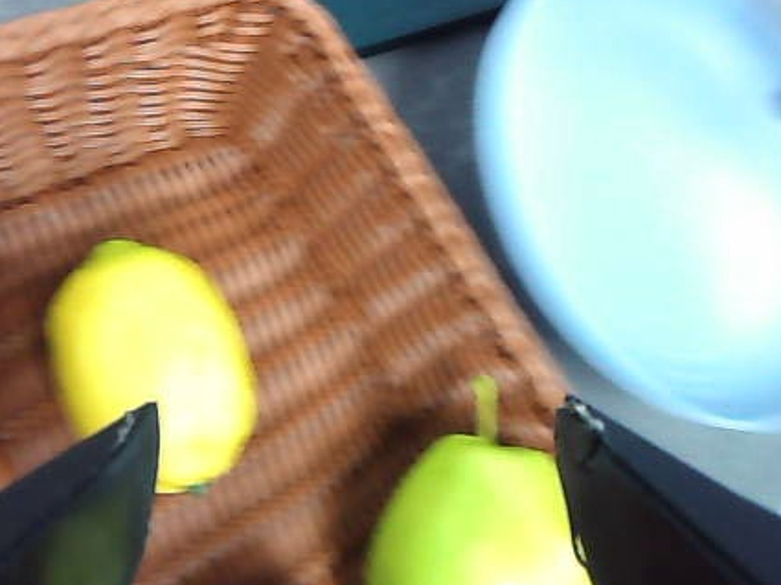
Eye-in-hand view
[request] What's the image-vertical offset of the brown wicker basket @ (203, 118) from the gripper's line in the wrist camera (cm)?
[reply] 0.8 cm up
[request] I need the distance from the fingertips to the lemon. In cm, please.
[reply] 12.8 cm
[request] How far is the brown wicker basket from where the picture was taken (cm)?
[reply] 32.9 cm
